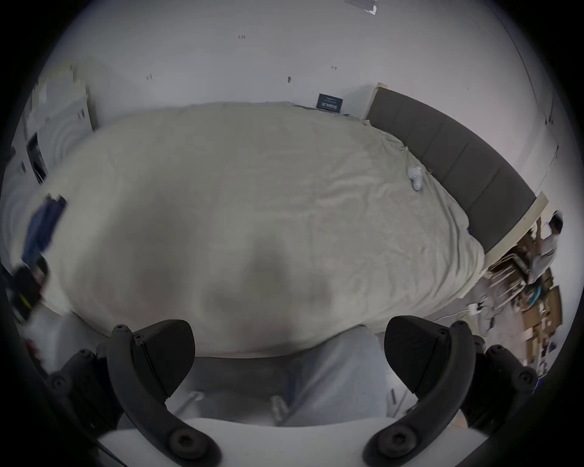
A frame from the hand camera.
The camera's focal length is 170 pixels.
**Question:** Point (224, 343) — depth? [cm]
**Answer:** About 15.5 centimeters.

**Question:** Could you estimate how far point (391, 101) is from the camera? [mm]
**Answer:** Looks like 700 millimeters.

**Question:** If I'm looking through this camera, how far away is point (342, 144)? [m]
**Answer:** I'd estimate 0.498 meters.

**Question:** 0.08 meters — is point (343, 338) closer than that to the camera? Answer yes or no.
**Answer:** no

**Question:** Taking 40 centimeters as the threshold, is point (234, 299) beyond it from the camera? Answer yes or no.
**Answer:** no

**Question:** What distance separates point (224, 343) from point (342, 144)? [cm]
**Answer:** It comes to 58.5 centimeters.

